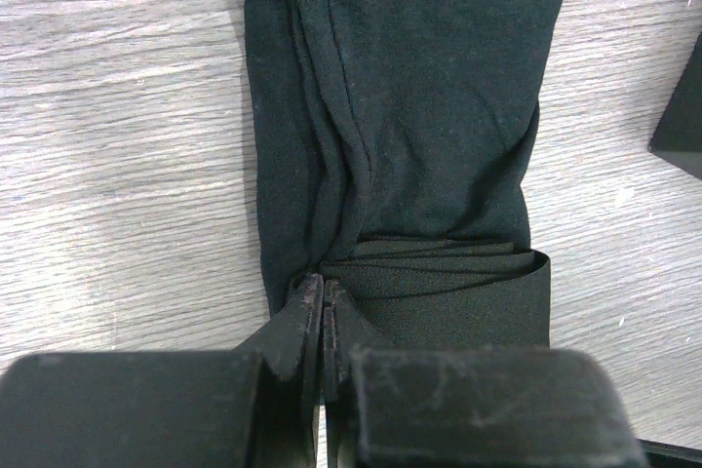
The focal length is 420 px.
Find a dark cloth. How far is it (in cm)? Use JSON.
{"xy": [396, 83], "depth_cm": 13.4}
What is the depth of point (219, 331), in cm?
15.2
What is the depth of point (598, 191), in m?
0.183
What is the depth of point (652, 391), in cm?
22.1
